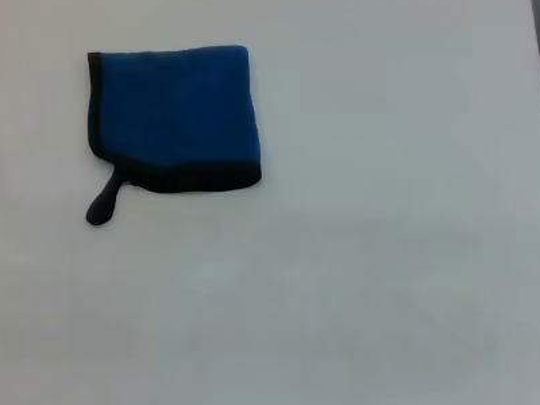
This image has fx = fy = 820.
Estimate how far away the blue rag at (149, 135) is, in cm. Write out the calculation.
Real span ≈ 11.3 cm
Edge pixels: (89, 139), (256, 130)
Apparent span = √((256 - 89)² + (139 - 130)²) = 167 px
Distance = focal length · real span / apparent span = 820 · 11.3 / 167 = 55.5 cm
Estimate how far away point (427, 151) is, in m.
0.57
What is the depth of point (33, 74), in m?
0.59
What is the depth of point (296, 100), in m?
0.59
